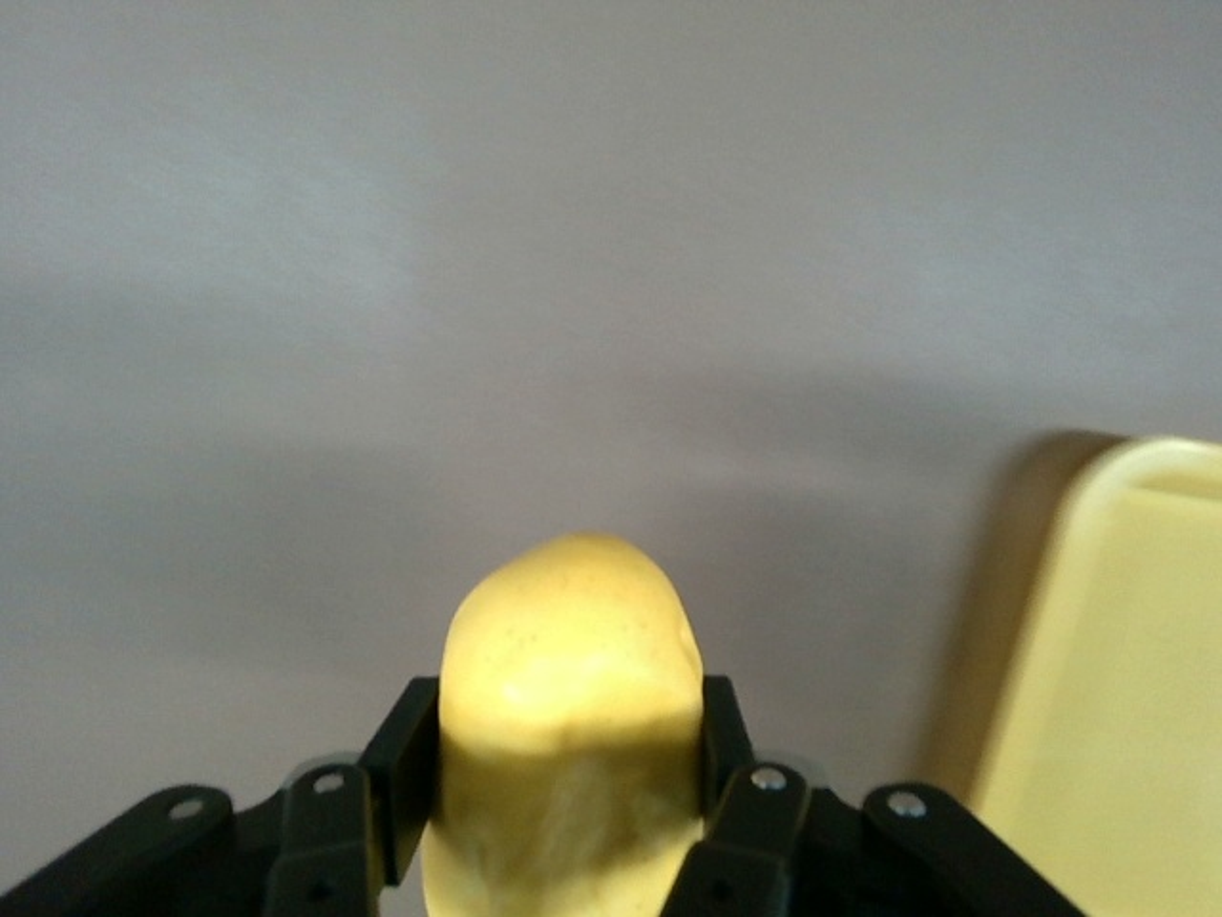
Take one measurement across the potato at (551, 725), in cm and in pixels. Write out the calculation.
True size ≈ 4.7 cm
Opposite edges: (438, 725), (703, 725)
Apparent size = 703 - 438 = 265 px
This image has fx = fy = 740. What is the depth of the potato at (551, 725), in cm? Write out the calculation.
Distance from the camera = focal length · true size / apparent size = 740 · 4.7 / 265 = 13.1 cm
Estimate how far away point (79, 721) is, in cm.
30.9
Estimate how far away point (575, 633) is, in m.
0.124
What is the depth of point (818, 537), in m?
0.297
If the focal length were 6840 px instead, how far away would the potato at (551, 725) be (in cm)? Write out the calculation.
Distance from the camera = focal length · true size / apparent size = 6840 · 4.7 / 265 = 121.3 cm
